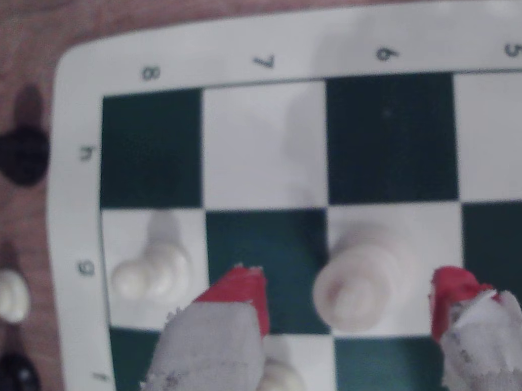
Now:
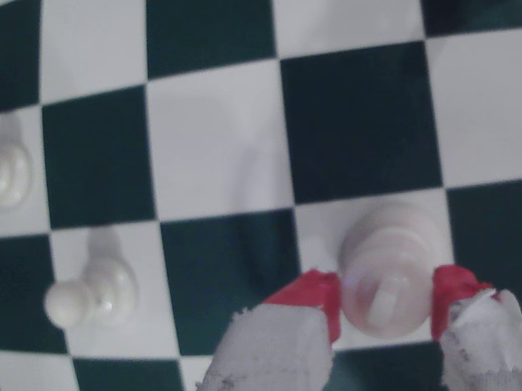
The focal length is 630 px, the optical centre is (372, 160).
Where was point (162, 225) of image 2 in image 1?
[336, 340]
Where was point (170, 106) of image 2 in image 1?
[352, 233]
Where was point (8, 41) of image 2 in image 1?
[161, 135]
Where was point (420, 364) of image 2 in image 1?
out of view
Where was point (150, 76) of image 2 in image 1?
[331, 202]
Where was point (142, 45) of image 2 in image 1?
[322, 169]
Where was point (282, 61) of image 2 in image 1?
[463, 204]
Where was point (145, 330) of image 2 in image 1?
out of view
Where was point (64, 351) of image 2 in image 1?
out of view
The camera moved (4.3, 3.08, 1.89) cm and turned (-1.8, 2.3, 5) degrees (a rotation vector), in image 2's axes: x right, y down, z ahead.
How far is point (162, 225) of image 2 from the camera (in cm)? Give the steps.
Match in image 1: (336, 340)
Lens distortion: too large to triangulate
Depth ≈ 15.9 cm
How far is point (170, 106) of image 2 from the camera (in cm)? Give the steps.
Match in image 1: (352, 233)
Lens distortion: too large to triangulate
Depth ≈ 16.1 cm
